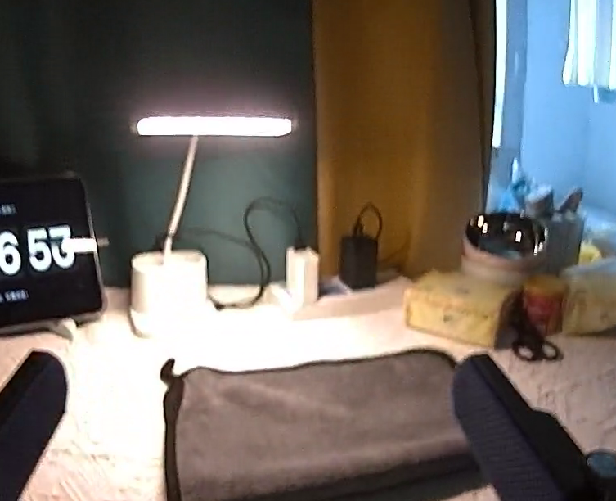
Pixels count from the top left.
Query: From this vantage point, how far off is the surface at column 382, row 177? Measure in centimetres.
Result: around 68.9 cm
Query: Of the surface at column 537, row 28 and the surface at column 108, row 416, which is a longer way from the camera?
Result: the surface at column 537, row 28
Query: Which is more close to camera, the surface at column 554, row 349 or the surface at column 381, row 227?
Result: the surface at column 554, row 349
